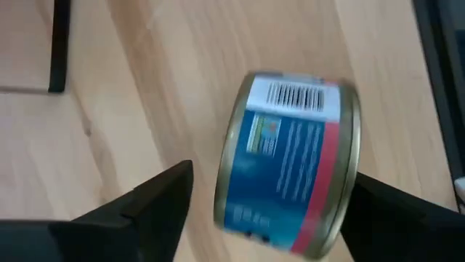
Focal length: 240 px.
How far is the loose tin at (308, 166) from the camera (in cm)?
7.0
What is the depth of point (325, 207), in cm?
6.8
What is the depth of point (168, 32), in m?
0.161
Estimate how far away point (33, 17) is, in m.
0.166
